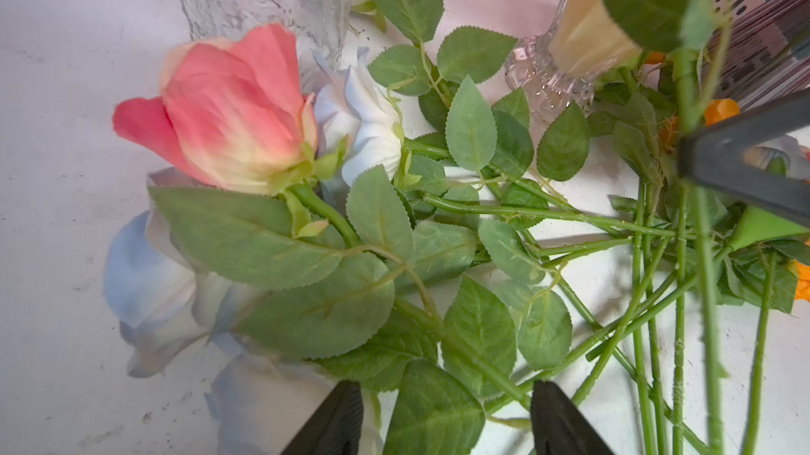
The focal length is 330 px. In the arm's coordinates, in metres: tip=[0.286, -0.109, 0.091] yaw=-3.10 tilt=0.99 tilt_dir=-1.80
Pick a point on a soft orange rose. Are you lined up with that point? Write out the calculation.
Soft orange rose: at (230, 124)
Going straight down, the gripper lands at: (412, 398)
Error right in the picture ≈ -0.074 m
Error up in the picture ≈ 0.076 m
Picture right, in the arm's axes = (cos(yaw), sin(yaw)) = (cos(-3.10), sin(-3.10)) = (-0.999, -0.042)
Picture up, in the arm's axes = (-sin(yaw), cos(yaw)) = (0.042, -0.999)
Move = error right × picture right + error up × picture up = -0.074 × (-0.999, -0.042) + 0.076 × (0.042, -0.999) = (0.077, -0.073) m
New position = tip + move = (0.286, -0.109) + (0.077, -0.073) = (0.363, -0.182) m
Distance to move = √(0.077² + (-0.073)²) = 0.106 m
Lined up (within 0.02 m)? 0.106 ≥ 0.02, so no
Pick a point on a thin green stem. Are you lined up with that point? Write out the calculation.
Thin green stem: at (466, 209)
Going straight down, the gripper lands at: (412, 398)
Error right in the picture ≈ 0.042 m
Error up in the picture ≈ 0.097 m
Picture right, in the arm's axes = (cos(yaw), sin(yaw)) = (cos(-3.10), sin(-3.10)) = (-0.999, -0.042)
Picture up, in the arm's axes = (-sin(yaw), cos(yaw)) = (0.042, -0.999)
Move = error right × picture right + error up × picture up = 0.042 × (-0.999, -0.042) + 0.097 × (0.042, -0.999) = (-0.038, -0.099) m
New position = tip + move = (0.286, -0.109) + (-0.038, -0.099) = (0.248, -0.208) m
Distance to move = √((-0.038)² + (-0.099)²) = 0.106 m
Lined up (within 0.02 m)? 0.106 ≥ 0.02, so no
